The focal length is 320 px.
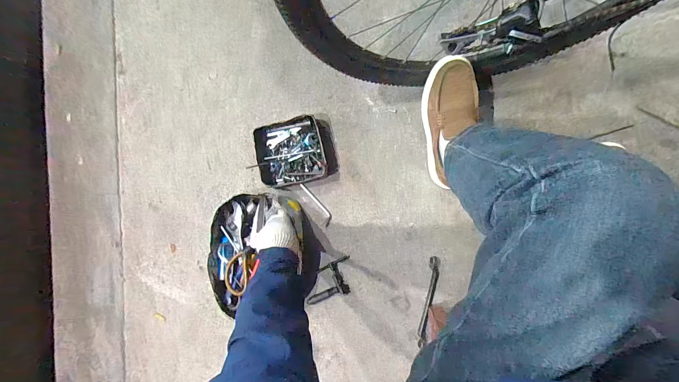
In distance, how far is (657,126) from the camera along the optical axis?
2.249 feet

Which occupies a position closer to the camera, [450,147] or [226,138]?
[450,147]

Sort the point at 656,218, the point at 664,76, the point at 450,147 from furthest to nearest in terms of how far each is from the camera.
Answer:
the point at 664,76
the point at 450,147
the point at 656,218

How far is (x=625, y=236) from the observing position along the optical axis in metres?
0.223

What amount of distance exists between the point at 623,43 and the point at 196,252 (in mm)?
1125

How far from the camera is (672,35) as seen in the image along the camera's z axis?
2.237ft

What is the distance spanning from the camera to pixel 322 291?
78.7cm

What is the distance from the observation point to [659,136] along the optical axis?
0.684 metres

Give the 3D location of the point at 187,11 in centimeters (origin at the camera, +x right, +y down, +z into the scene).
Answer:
(-38.3, -45.0, 79.3)

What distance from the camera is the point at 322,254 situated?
2.598 feet

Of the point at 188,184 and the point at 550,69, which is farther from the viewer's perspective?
the point at 188,184

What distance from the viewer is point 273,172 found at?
2.539 feet

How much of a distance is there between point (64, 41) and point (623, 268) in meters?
1.184

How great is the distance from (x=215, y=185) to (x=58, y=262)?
47.2 centimetres

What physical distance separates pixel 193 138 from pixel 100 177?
0.918ft

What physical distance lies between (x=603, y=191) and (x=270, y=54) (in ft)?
2.410

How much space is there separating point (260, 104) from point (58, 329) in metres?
0.882

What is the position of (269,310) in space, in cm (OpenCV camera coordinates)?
(-9.2, 15.7, 41.3)

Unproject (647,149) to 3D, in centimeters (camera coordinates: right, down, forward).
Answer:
(66.7, -8.9, 68.2)

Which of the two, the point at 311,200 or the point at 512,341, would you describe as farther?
the point at 311,200

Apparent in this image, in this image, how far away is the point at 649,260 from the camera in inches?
8.75

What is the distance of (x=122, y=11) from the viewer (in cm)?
80.5

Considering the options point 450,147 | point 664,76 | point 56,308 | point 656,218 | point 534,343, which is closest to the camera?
point 656,218
